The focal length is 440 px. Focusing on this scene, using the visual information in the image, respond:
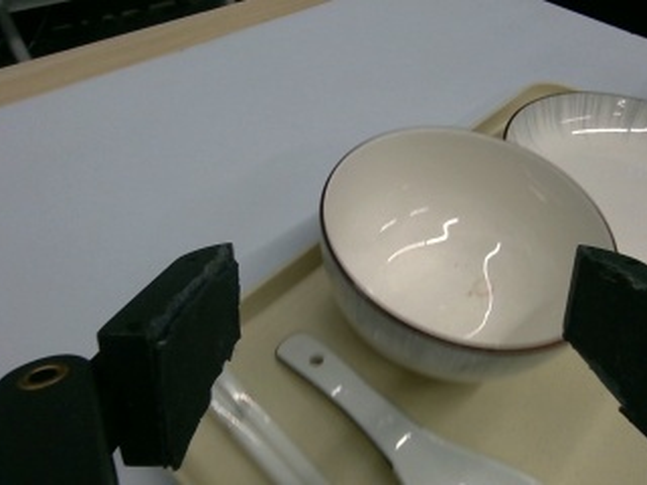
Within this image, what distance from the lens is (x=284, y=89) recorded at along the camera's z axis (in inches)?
13.96

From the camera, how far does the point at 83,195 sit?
0.260 m

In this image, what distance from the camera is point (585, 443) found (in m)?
0.175

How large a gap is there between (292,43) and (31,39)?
120.6 cm

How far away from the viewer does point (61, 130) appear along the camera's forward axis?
0.299 metres

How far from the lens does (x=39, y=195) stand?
0.859 ft

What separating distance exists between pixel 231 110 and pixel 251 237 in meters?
0.127

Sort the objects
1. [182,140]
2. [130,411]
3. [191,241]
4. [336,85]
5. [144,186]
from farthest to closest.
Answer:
1. [336,85]
2. [182,140]
3. [144,186]
4. [191,241]
5. [130,411]

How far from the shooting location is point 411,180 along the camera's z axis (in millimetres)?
216

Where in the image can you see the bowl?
[461,243]

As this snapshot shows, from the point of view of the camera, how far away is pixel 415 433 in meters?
0.179

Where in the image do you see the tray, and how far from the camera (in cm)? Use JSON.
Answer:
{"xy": [561, 425], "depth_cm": 18.0}

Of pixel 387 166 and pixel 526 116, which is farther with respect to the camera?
pixel 526 116

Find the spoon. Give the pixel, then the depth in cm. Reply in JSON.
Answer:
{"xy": [381, 425], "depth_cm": 18.1}

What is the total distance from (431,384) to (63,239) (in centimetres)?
20.2

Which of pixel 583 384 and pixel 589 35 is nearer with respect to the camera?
pixel 583 384

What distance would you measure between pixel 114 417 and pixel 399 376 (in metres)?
0.149

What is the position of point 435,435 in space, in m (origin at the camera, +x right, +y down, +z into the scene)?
(0.047, 0.080, 0.178)

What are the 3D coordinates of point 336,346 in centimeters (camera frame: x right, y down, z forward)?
(0.7, 4.8, 20.5)

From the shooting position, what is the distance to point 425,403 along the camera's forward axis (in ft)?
0.614
